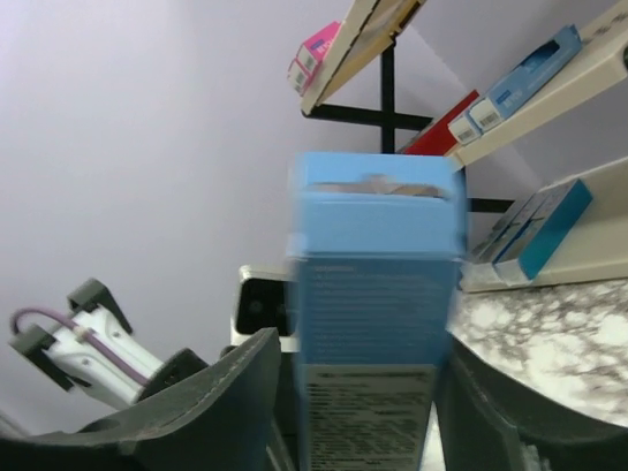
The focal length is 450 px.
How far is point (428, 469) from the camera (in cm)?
52.4
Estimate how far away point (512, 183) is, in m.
0.983
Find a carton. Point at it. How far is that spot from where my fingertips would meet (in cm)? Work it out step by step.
Where the fingertips would meet: at (353, 338), depth ≈ 14.9 cm
Carton: at (371, 334), depth ≈ 11.3 cm
Forward = object depth - fingertip depth = 11.3 - 14.9 = -3.6 cm
Right of the fingertips ≈ 0.6 cm
Down from the fingertips ≈ -0.6 cm
Distance = sqrt(forward^2 + right^2 + down^2) = sqrt((-3.6)^2 + 0.6^2 + (-0.6)^2) = 3.7 cm
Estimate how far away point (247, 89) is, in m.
0.828
